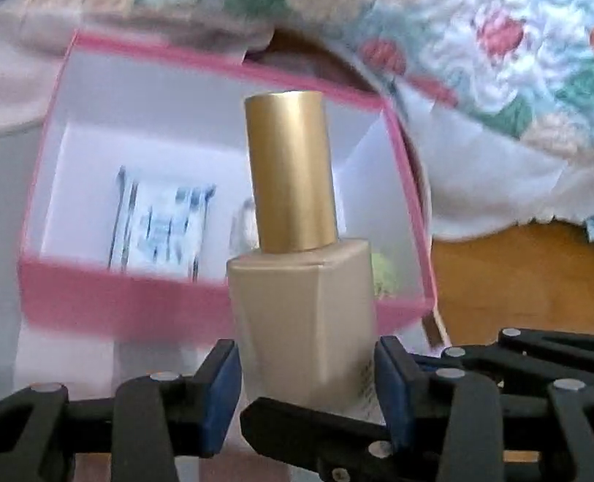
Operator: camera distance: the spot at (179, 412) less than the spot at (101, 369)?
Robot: Yep.
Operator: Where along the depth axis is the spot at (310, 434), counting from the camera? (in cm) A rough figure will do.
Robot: 12cm.
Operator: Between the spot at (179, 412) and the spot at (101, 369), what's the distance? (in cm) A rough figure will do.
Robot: 29cm.
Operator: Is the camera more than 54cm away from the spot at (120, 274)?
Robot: Nope.
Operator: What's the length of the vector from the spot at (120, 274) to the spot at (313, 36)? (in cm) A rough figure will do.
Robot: 29cm.
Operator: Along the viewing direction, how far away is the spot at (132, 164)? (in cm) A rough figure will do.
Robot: 47cm.
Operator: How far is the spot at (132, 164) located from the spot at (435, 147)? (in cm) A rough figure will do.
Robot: 28cm.
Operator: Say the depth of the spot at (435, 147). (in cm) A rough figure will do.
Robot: 51cm.
